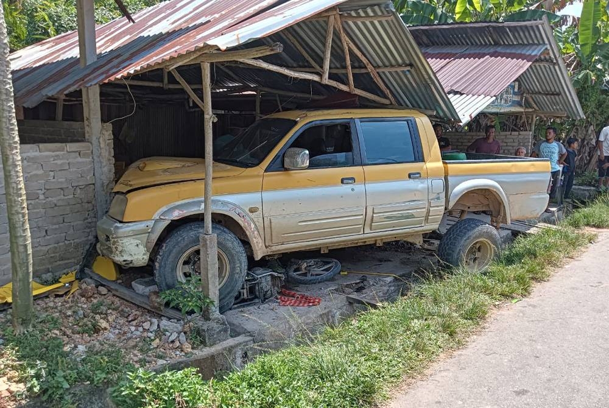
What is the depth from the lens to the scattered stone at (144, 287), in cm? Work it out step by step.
Opposite edges: (131, 286), (157, 286)
Real size parallel to the image plane ~ 27.1 cm
Size in the image = 157 - 131 = 26 px
Focal length ~ 550 px
Distance from the camera = focal length * real size / size in the image = 550 * 27.1 / 26 = 573.3 cm
